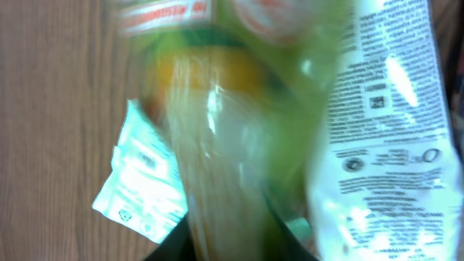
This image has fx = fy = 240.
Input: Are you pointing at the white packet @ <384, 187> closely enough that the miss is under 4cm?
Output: no
